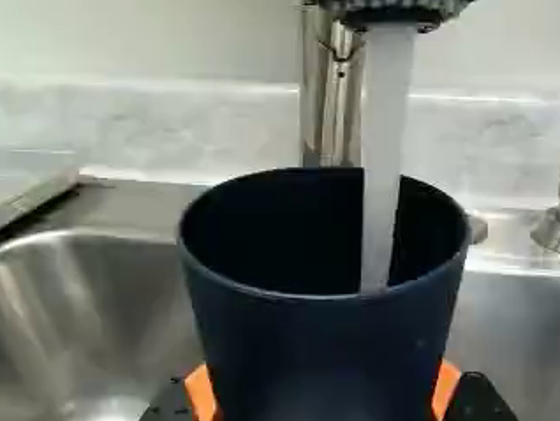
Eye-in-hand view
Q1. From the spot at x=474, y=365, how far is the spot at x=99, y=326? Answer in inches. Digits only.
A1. 13.1

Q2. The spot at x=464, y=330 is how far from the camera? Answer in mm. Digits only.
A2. 310

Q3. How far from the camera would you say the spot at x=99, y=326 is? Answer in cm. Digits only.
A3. 39.3

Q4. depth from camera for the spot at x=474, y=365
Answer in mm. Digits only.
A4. 315

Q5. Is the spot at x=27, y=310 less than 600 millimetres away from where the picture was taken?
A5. Yes

